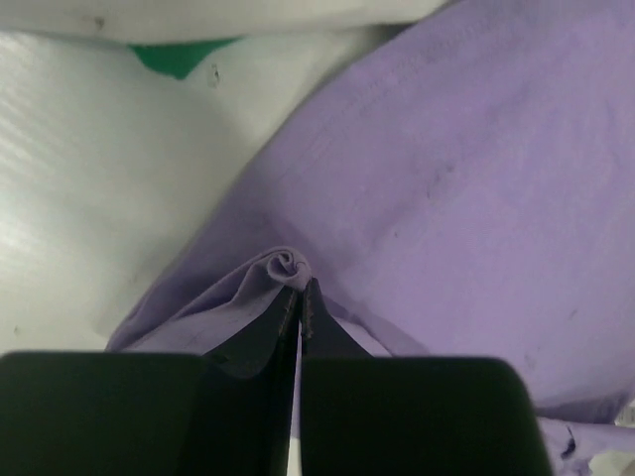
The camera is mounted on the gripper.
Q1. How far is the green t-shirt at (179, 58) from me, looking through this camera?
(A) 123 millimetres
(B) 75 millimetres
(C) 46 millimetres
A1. (A) 123 millimetres

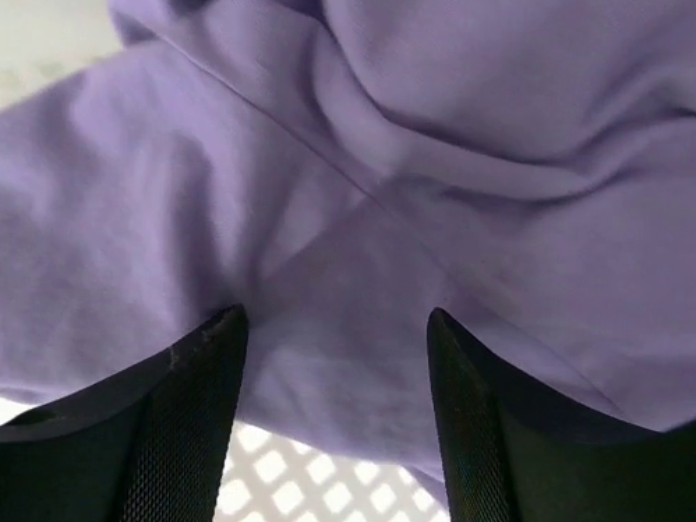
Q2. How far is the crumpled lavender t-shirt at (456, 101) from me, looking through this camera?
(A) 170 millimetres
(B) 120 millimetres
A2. (B) 120 millimetres

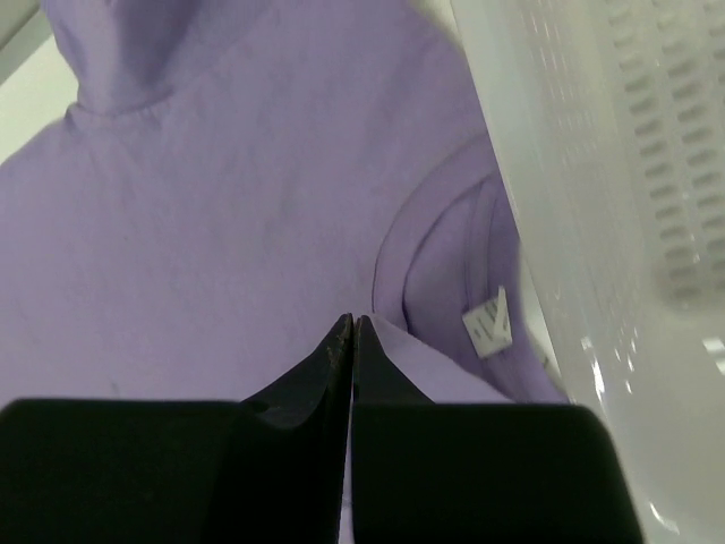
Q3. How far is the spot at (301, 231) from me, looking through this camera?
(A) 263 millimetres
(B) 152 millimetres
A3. (A) 263 millimetres

